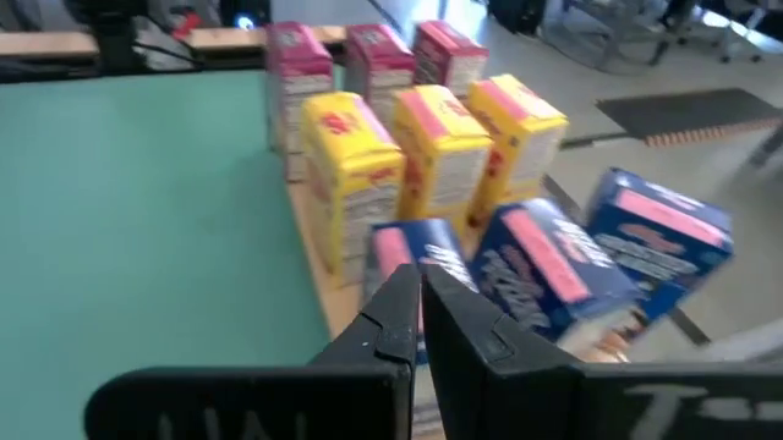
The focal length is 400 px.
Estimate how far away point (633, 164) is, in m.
2.088
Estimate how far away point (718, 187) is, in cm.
204.3
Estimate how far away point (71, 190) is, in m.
0.401
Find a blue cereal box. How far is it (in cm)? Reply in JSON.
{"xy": [545, 273], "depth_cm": 18.4}
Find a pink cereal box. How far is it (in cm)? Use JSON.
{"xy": [300, 80], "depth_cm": 31.2}
